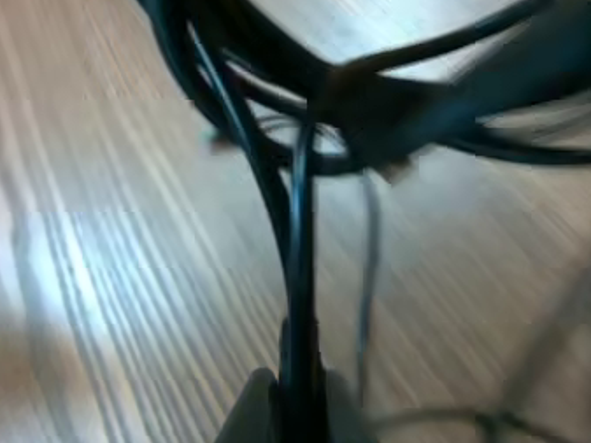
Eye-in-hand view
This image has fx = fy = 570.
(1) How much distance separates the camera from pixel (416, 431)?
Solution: The distance between the lens and pixel (416, 431) is 0.253 m.
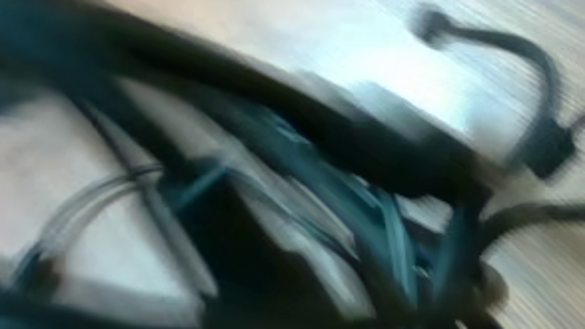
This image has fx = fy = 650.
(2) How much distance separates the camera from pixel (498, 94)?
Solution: The distance between the lens and pixel (498, 94) is 0.260 m.
